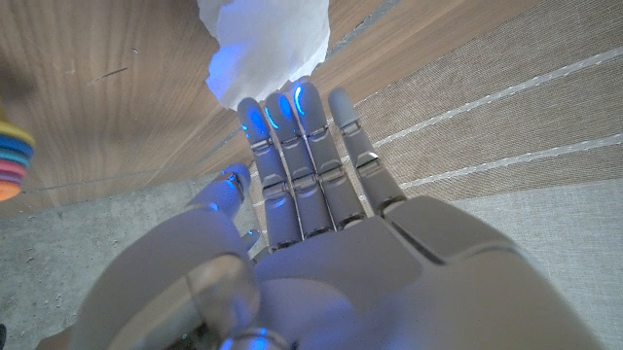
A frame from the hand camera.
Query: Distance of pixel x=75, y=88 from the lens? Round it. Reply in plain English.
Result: The camera sees pixel x=75, y=88 at a depth of 18 cm.
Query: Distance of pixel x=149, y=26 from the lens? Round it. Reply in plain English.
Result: The camera sees pixel x=149, y=26 at a depth of 15 cm.
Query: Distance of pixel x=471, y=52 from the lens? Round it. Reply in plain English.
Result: The camera sees pixel x=471, y=52 at a depth of 38 cm.
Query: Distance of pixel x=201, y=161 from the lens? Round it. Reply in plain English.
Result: The camera sees pixel x=201, y=161 at a depth of 57 cm.
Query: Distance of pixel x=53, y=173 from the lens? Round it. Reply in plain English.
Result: The camera sees pixel x=53, y=173 at a depth of 32 cm.
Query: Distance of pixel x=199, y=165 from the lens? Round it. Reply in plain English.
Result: The camera sees pixel x=199, y=165 at a depth of 60 cm.
